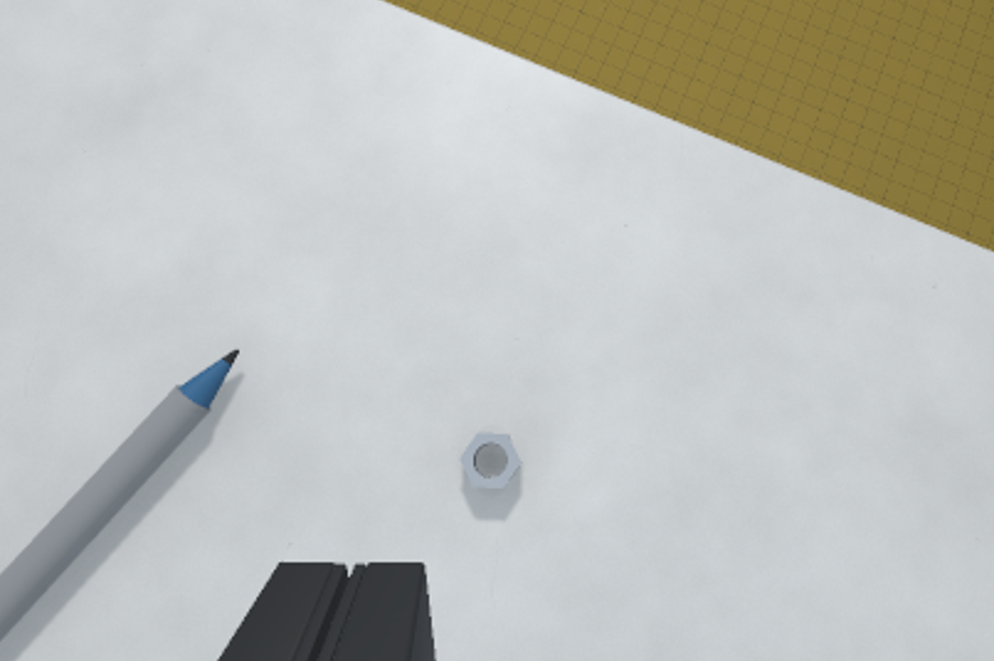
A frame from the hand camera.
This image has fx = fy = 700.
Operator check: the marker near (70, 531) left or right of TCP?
Left.
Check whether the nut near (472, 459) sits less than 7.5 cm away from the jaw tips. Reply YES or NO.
NO.
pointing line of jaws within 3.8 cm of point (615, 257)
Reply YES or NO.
NO.
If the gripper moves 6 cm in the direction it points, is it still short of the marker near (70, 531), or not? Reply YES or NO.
YES.
